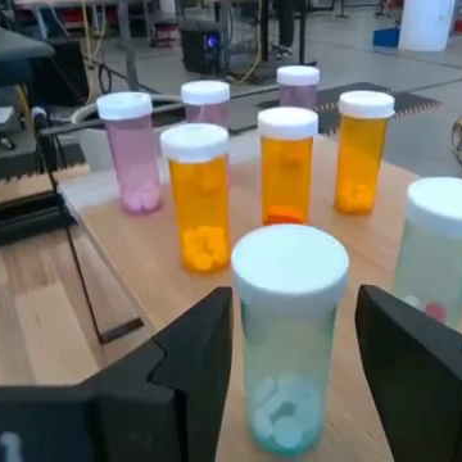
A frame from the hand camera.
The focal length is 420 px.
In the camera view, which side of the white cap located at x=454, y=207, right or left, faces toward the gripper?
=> Left.
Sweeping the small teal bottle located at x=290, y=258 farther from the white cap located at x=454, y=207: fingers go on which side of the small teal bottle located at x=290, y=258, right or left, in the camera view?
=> Right.
